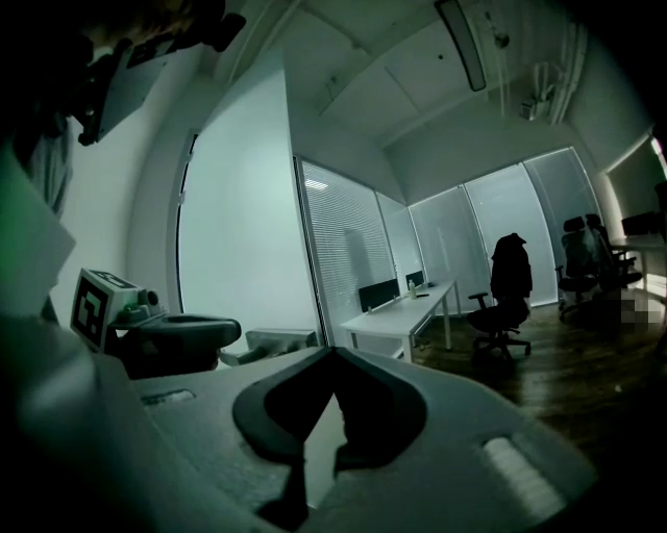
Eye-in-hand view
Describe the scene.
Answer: A wide-angle view shows an office with white walls, a dark wood floor and large windows or glass panels covered by blinds. A white table with monitors stands near the middle, with dark office chairs to the right, one with a dark garment draped over it. Gripper parts fill the foreground, and a block with a black-and-white square marker is on the left.
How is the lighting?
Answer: Dim, with a greenish tint and dark corners.
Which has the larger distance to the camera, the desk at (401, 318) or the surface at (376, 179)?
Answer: The surface at (376, 179)
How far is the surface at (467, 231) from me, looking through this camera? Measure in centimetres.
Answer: Around 216 cm
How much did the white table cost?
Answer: The photo doesn't show what the table cost.
